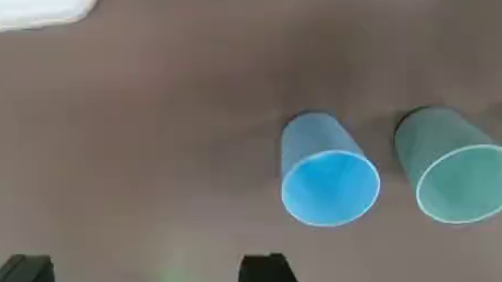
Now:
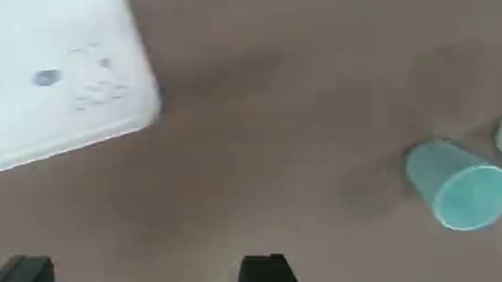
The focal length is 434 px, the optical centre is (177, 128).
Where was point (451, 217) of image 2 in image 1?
[433, 205]
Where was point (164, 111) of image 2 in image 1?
[106, 5]
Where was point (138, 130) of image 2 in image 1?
[71, 23]
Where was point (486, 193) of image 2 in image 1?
[486, 184]
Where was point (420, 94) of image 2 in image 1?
[435, 46]
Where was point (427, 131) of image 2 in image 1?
[432, 96]
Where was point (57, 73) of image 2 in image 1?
out of view
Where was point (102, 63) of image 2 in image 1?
out of view
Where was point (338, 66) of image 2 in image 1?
out of view
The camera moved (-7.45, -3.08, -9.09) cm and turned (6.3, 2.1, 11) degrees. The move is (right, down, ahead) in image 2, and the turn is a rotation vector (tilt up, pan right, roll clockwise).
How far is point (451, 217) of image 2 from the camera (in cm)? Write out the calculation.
In image 1: (433, 205)
Lens distortion: small
With the camera's turn undone = (433, 205) rotated by (-6.3, -2.1, -11) degrees = (431, 204)
Disparity in x = 431 - 451 = -20 px
Pixels from centre = 431 - 177 = 254 px
Depth = (focal length * move right - pixels from centre * move ahead) / disparity = (434 * (-7.45) - 254 * (-9.09)) / (-20) = (-3233.3 - (-2308.86)) / (-20) = -924.44 / (-20) = 46.2 cm
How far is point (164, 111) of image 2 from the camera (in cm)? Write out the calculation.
In image 1: (106, 5)
Lens distortion: small
With the camera's turn undone = (106, 5) rotated by (-6.3, -2.1, -11) degrees = (74, 71)
Disparity in x = 74 - 164 = -90 px
Pixels from centre = 74 - 177 = -103 px
Depth = (focal length * move right - pixels from centre * move ahead) / disparity = (434 * (-7.45) - (-103) * (-9.09)) / (-90) = (-3233.3 - 936.27) / (-90) = -4169.57 / (-90) = 46.3 cm
